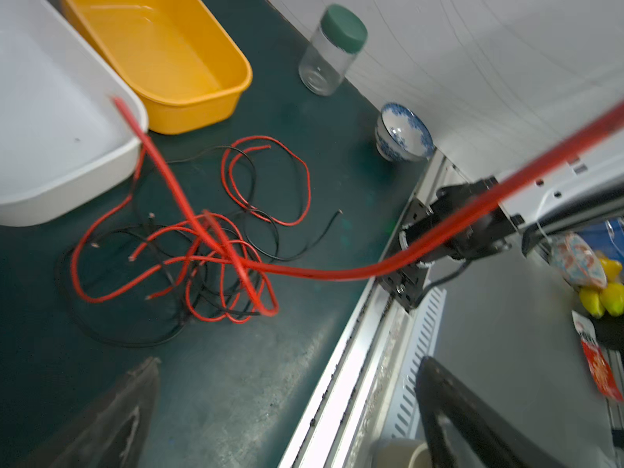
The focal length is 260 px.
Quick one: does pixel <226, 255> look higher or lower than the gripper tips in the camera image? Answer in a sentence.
Pixel <226, 255> is higher in the camera image.
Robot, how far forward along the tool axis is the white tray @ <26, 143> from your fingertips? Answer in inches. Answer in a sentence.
To be level with the white tray @ <26, 143>, the gripper must still advance 8.4 inches.
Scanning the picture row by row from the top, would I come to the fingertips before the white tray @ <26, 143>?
No.
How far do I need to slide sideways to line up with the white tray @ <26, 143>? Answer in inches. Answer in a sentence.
The left/right displacement of the white tray @ <26, 143> relative to the tool tip is 10.1 inches left.
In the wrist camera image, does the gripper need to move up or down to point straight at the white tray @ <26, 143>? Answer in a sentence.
For pointing at the white tray @ <26, 143>, the required shift in the wrist image is up.
